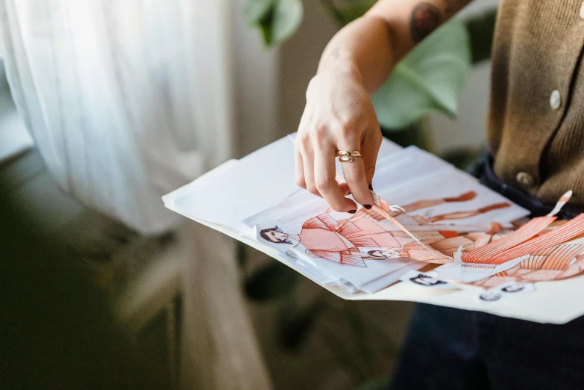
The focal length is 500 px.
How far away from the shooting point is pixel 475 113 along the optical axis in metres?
1.35

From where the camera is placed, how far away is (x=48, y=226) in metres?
0.51

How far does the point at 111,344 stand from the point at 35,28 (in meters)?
0.35

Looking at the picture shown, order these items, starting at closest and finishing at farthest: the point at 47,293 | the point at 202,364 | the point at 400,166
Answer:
the point at 47,293 → the point at 400,166 → the point at 202,364

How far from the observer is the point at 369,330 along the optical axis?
140cm

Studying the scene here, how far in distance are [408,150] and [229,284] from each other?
494 mm

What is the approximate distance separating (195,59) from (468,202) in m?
0.51

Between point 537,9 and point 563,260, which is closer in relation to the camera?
point 563,260

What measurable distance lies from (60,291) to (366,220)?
32 centimetres

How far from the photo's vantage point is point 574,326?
513mm

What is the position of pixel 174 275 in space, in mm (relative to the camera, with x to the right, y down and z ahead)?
(-190, 130, 806)

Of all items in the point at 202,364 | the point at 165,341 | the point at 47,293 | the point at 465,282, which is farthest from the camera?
the point at 202,364

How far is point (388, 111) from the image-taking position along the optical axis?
2.75 ft

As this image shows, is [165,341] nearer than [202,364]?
Yes

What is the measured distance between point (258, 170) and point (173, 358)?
1.27 feet

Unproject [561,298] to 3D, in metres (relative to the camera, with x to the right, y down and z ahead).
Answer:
(0.20, 0.08, 0.37)

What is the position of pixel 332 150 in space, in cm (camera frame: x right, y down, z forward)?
(4, -4, 44)

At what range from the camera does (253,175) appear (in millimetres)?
528

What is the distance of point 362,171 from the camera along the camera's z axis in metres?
0.44

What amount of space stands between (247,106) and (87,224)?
1.84ft

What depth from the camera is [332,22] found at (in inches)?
45.7

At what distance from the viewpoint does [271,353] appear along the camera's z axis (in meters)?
1.25

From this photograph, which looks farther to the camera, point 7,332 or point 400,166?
point 400,166
